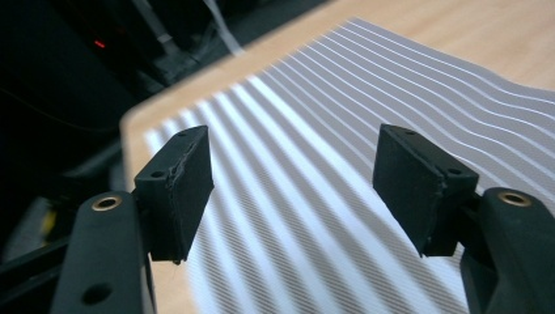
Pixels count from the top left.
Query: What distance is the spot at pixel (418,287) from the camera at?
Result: 6.7 in
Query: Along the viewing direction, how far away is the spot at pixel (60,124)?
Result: 46.1 in
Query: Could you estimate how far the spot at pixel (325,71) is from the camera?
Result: 12.9 in
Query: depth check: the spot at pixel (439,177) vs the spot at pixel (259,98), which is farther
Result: The spot at pixel (259,98)
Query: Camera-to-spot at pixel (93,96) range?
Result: 47.7 in
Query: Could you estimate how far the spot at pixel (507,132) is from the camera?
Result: 8.5 in
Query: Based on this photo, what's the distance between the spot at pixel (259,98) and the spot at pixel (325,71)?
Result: 3.2 in
